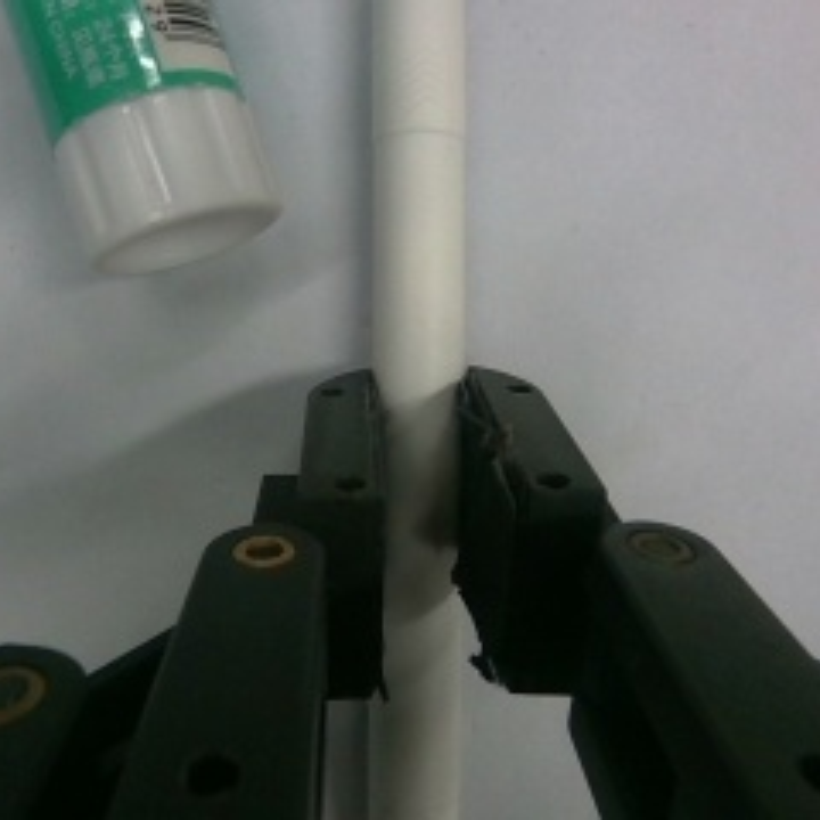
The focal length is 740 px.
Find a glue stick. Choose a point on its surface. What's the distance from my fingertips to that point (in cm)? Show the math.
Where the fingertips would meet: pixel (416, 454), depth ≈ 11.2 cm
Glue stick: pixel (138, 117), depth ≈ 8.0 cm
Ahead = object depth − fingertip depth = 8.0 − 11.2 = -3.2 cm
Right of the fingertips ≈ -3.3 cm
Down from the fingertips ≈ -3.8 cm
Straight-line distance = √(ahead² + right² + down²) = √((-3.2)² + (-3.3)² + (-3.8)²) = 6.0 cm
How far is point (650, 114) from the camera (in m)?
0.108
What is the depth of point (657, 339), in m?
0.109
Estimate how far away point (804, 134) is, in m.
0.109
